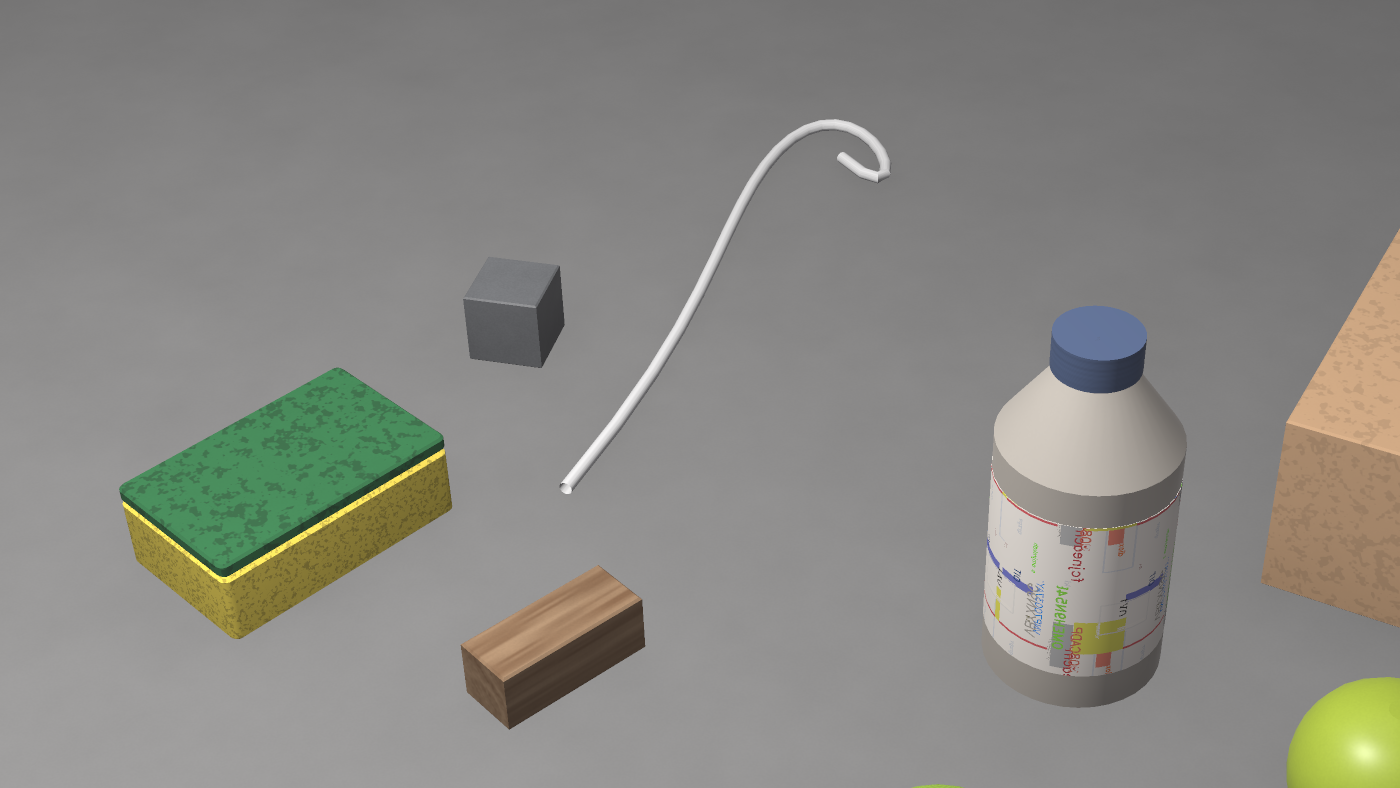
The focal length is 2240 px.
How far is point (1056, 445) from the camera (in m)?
0.716
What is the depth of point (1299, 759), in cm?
69.6
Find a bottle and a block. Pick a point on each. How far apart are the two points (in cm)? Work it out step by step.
Bottle: at (1082, 519), depth ≈ 71.9 cm
Block: at (553, 646), depth ≈ 76.7 cm
Difference across the image ≈ 17.9 cm
Depth difference = 76.7 − 71.9 = 4.8 cm
Distance = √(difference across the image² + depth difference²) = √(17.9² + 4.8²) = 18.5 cm
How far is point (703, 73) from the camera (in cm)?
113.3
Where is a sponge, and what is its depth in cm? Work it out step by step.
Pixel: (286, 500)
Edges: (157, 576), (415, 418)
Apparent span = √((415 − 157)² + (576 − 418)²) = 303 px
Actual span ≈ 11.2 cm
Depth = focal length × actual span / apparent span = 2240 × 11.2 / 303 = 82.8 cm
